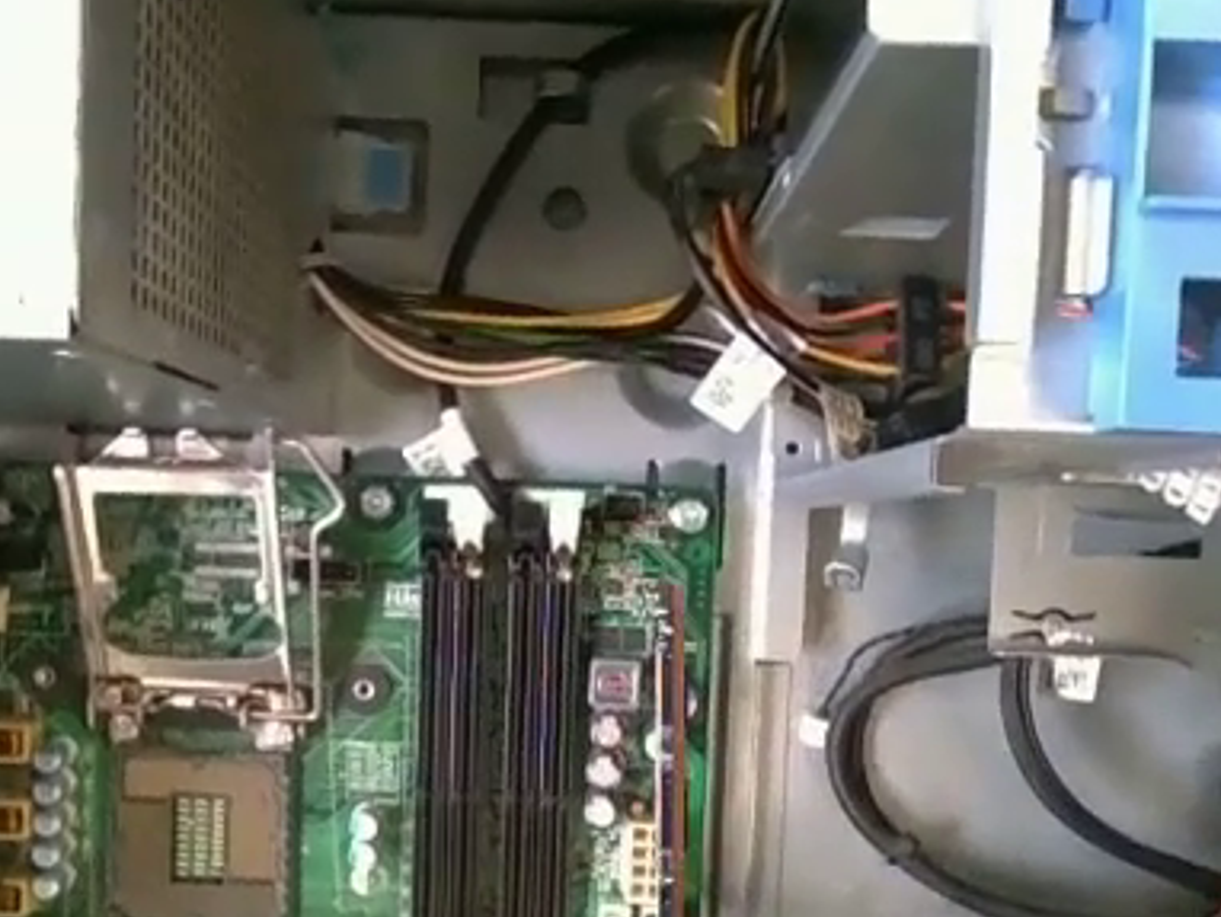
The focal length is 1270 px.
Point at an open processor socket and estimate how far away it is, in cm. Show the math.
Position in the image: (202, 819)
Endpoints: (116, 836), (295, 843)
Apparent span = √((295 - 116)² + (843 - 836)²) = 179 px
Actual span ≈ 4.2 cm
Distance = focal length · actual span / apparent span = 1270 · 4.2 / 179 = 29.8 cm
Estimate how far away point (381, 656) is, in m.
0.29
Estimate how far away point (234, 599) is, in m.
0.29
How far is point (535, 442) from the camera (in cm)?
29.8
